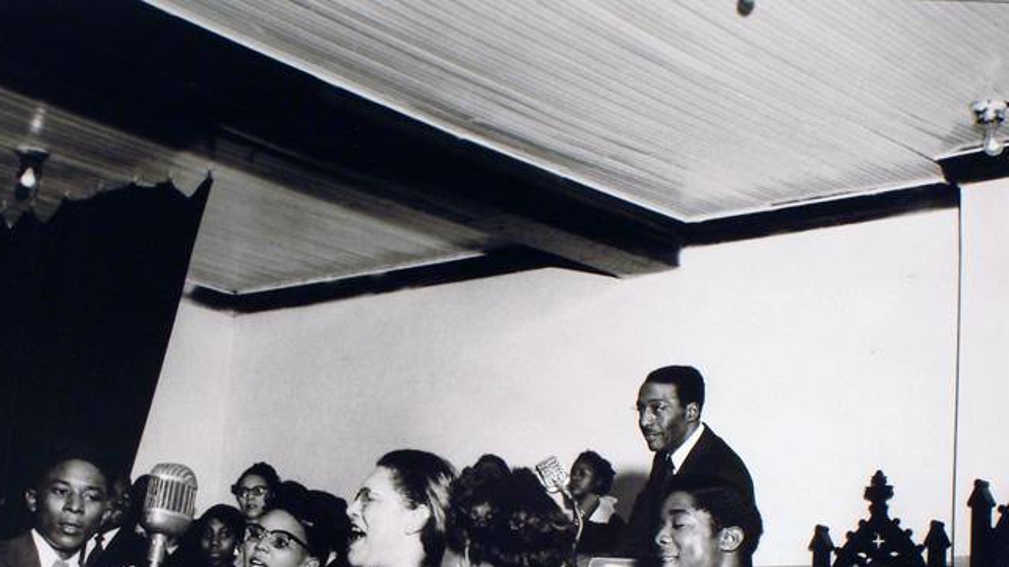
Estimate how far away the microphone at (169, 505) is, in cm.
327.5
